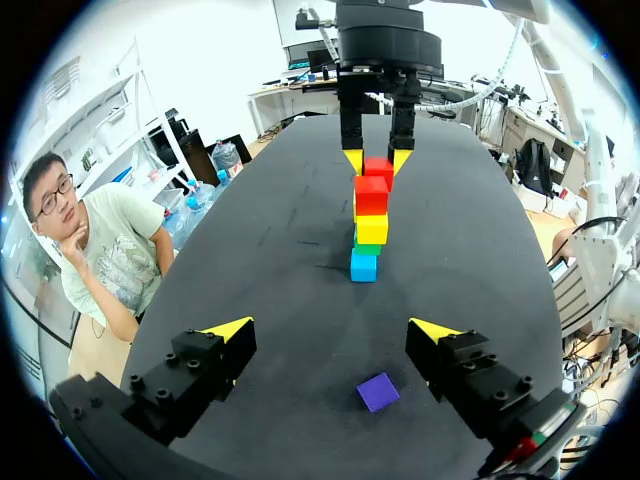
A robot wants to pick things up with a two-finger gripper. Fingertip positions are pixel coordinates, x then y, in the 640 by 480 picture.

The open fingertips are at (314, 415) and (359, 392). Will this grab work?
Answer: No

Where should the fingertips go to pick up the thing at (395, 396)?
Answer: [[353, 404], [399, 379]]

